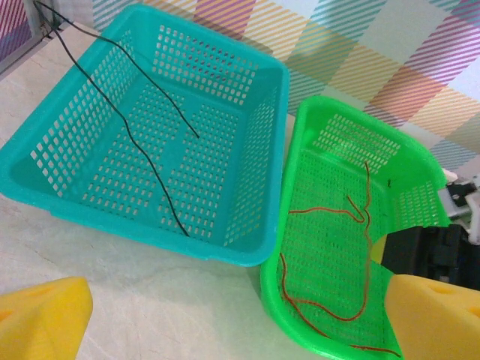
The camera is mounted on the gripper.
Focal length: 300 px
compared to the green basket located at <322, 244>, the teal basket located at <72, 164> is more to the left in this shot.
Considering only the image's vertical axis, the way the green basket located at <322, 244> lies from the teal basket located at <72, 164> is down.
